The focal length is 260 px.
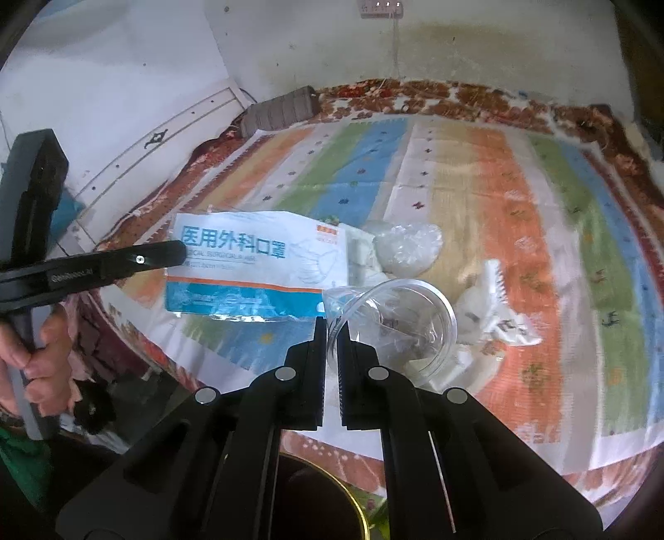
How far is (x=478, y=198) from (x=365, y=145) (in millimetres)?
367

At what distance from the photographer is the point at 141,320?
408mm

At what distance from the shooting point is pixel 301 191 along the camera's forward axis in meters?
0.562

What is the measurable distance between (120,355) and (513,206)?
116.3cm

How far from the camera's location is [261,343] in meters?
0.321

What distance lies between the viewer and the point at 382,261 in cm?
31.6

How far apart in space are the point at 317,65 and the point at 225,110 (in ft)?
1.880

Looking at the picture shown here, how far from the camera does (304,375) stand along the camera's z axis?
0.267ft

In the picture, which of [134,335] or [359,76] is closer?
[134,335]

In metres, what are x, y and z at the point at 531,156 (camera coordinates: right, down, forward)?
(0.525, -0.279, 0.467)

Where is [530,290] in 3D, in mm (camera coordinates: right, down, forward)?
(274, 37, 269)

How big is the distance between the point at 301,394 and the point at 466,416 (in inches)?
2.02

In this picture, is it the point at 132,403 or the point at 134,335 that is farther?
the point at 132,403

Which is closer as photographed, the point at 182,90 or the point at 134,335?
the point at 134,335

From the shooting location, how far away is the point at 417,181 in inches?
19.05

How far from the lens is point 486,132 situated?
23.01 inches

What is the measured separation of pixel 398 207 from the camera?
0.442 meters
